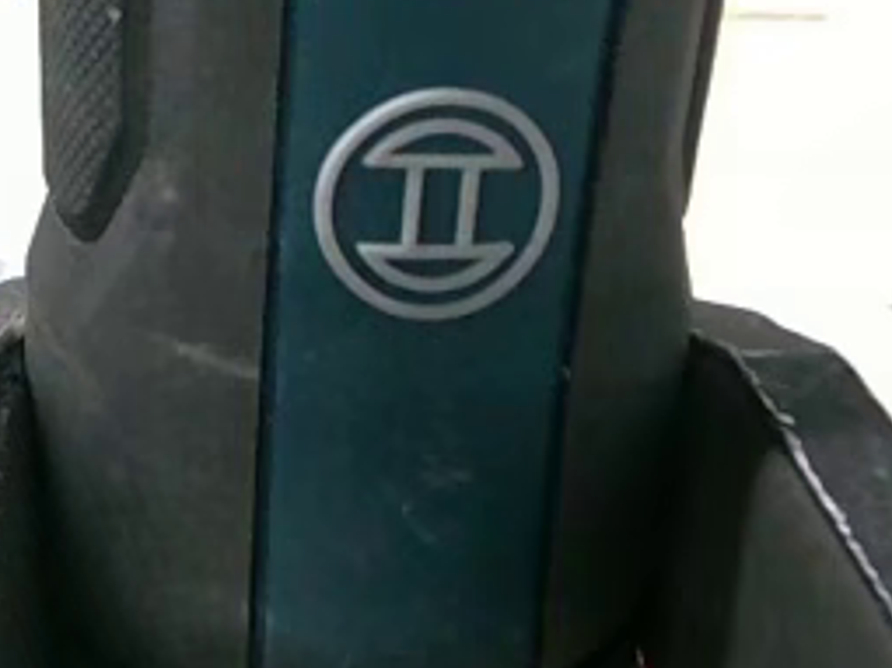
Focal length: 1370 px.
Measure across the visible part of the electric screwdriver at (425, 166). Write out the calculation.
Actual size ≈ 3.2 cm
Edges: (48, 159), (685, 172)
Size in the image = sqrt((685 - 48)^2 + (172 - 159)^2) = 637 px
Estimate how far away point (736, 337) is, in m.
0.08
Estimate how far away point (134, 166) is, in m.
0.07
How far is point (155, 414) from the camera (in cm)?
7.0
